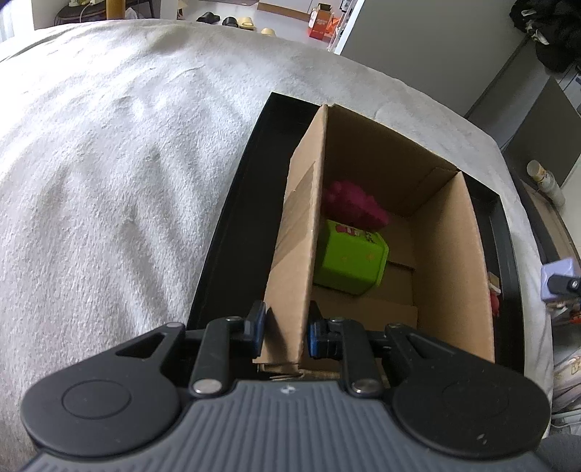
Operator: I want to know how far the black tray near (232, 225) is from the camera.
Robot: roughly 8.9 inches
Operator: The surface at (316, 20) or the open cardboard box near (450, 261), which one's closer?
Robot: the open cardboard box near (450, 261)
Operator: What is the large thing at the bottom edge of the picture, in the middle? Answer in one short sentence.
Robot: It is a black and grey robot gripper.
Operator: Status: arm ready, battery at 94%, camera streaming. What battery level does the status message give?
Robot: 94%
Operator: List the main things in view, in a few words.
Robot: Cardboard box, green block, magenta object, black tray, pale cloth, gripper
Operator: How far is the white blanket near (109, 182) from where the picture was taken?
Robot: roughly 8.6 inches
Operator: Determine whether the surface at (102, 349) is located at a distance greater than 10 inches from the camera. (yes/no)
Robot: no
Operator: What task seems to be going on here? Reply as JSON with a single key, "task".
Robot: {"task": "handling an open cardboard box with a gripper"}
